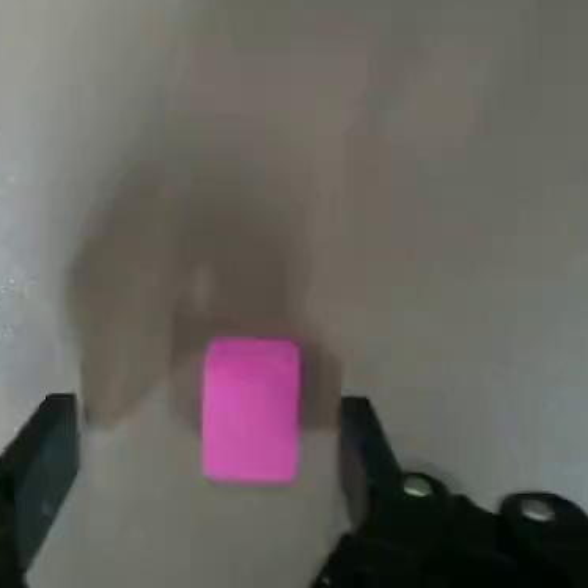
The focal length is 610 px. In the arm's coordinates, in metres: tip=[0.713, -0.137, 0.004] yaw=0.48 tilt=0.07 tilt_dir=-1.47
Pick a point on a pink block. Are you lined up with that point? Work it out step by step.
Pink block: at (252, 374)
Going straight down, the gripper lands at: (210, 417)
Error right in the image ≈ 0.011 m
Error up in the image ≈ 0.017 m
Image right, in the arm's axes = (cos(yaw), sin(yaw)) = (cos(0.48), sin(0.48)) = (0.887, 0.462)
Image up, in the arm's axes = (-sin(yaw), cos(yaw)) = (-0.462, 0.887)
Move = error right × image right + error up × image up = 0.011 × (0.887, 0.462) + 0.017 × (-0.462, 0.887) = (0.002, 0.020) m
Target = tip + move = (0.713, -0.137) + (0.002, 0.020) = (0.715, -0.117) m
Distance to move = √(0.002² + 0.020²) = 0.02010 m
Lined up (within 0.02 m)? 0.02010 ≥ 0.02, so no
